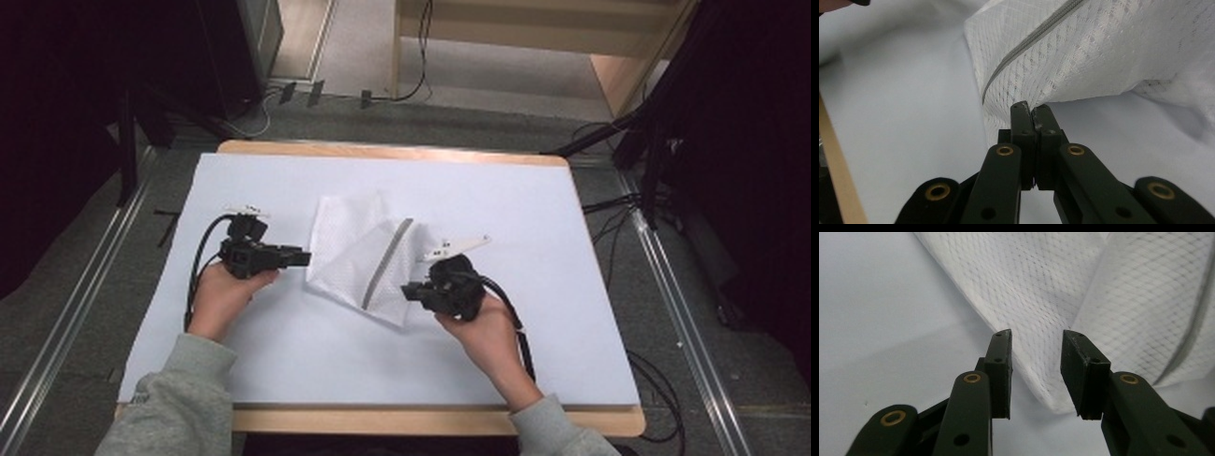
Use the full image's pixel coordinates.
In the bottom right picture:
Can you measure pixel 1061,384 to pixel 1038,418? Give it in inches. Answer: I'd say 1.2 inches.
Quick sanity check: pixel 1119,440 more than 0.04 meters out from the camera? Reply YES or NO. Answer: YES
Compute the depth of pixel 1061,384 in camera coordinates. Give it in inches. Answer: About 6.0 inches from the camera.
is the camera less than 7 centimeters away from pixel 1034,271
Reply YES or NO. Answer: NO
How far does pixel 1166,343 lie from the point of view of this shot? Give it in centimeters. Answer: It's about 18.4 centimeters away.
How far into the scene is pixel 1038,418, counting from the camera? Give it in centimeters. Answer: Around 14.2 centimeters.
